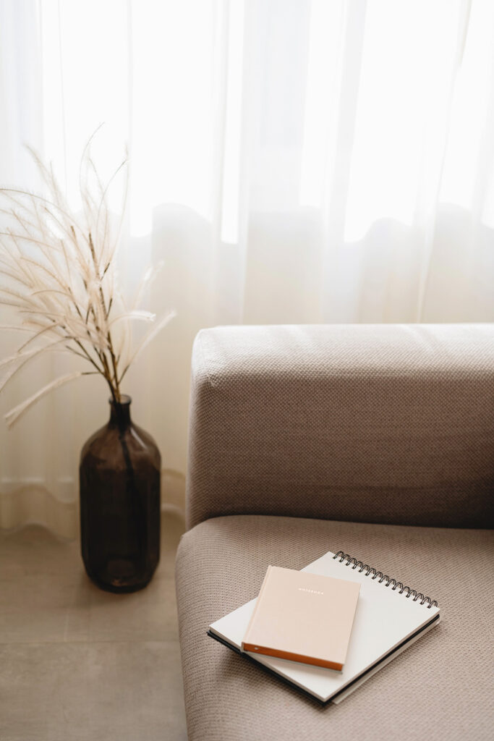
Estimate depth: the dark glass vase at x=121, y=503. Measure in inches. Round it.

93in

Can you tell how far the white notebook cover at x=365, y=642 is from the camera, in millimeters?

1626mm

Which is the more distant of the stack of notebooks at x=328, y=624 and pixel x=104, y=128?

pixel x=104, y=128

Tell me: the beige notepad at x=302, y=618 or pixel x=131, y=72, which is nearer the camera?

the beige notepad at x=302, y=618

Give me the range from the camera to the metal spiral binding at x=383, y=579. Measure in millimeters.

1769mm

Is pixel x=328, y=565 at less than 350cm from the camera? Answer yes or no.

yes

